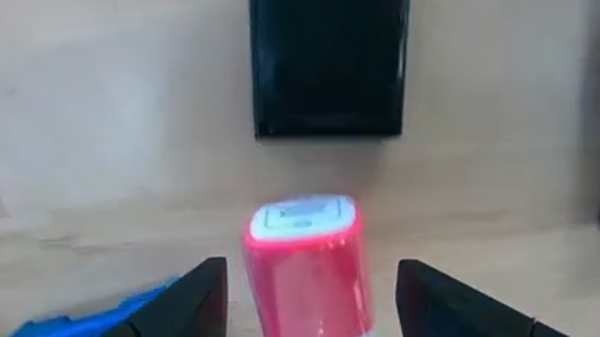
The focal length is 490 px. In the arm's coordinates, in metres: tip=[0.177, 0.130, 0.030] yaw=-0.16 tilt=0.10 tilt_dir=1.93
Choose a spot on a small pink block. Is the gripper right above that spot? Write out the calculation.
Small pink block: at (307, 282)
Spot straight below the gripper: (309, 282)
Gap right in the picture ≈ 0.000 m
Gap up in the picture ≈ 0.000 m
Picture right, in the arm's axes = (cos(yaw), sin(yaw)) = (cos(-0.16), sin(-0.16)) = (0.987, -0.159)
Picture up, in the arm's axes = (-sin(yaw), cos(yaw)) = (0.159, 0.987)
Move = gap right * picture right + gap up * picture up = 0.000 * (0.987, -0.159) + 0.000 * (0.159, 0.987) = (0.000, 0.000) m
Goal = tip + move = (0.177, 0.130) + (0.000, 0.000) = (0.177, 0.130) m
Length of the move = sqrt(0.000^2 + 0.000^2) = 0.000 m
Lined up (within 0.02 m)? 0.000 < 0.02, so yes
